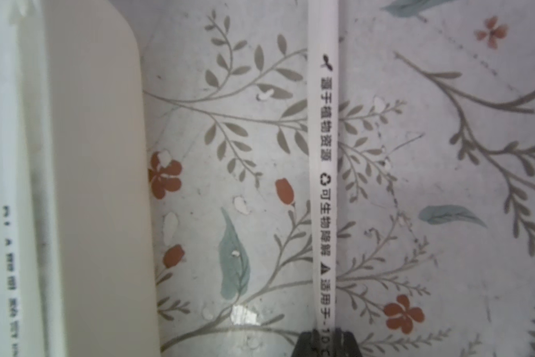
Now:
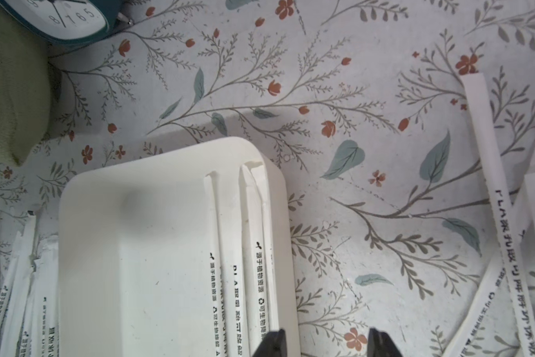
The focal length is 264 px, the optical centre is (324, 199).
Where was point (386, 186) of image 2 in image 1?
[506, 51]
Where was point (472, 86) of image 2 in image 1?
out of view
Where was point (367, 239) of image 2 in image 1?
[454, 141]
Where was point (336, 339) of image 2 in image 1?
[368, 312]
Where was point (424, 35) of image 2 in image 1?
out of view
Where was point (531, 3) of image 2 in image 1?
out of view
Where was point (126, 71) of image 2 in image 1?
out of view
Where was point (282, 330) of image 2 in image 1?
on the gripper
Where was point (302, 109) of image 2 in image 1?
out of view
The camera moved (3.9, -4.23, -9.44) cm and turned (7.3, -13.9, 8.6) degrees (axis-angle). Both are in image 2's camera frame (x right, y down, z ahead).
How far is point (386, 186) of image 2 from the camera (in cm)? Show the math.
In image 1: (506, 51)
Lens distortion: small, but non-square pixels can throw off triangulation
Depth ≈ 17.9 cm
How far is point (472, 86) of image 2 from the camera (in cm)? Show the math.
In image 1: out of view, so can't triangulate
Depth ≈ 16.1 cm
